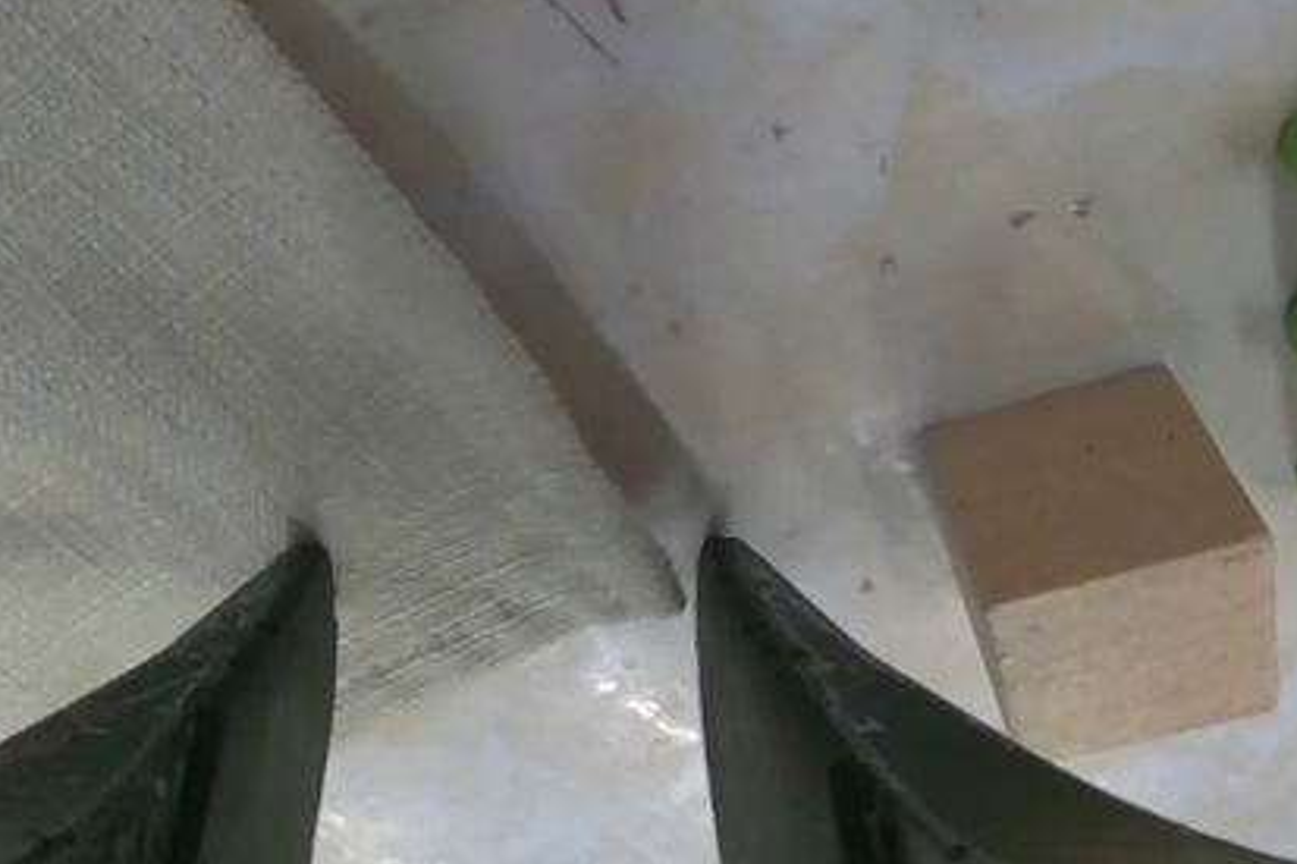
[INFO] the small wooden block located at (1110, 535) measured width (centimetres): 2.6
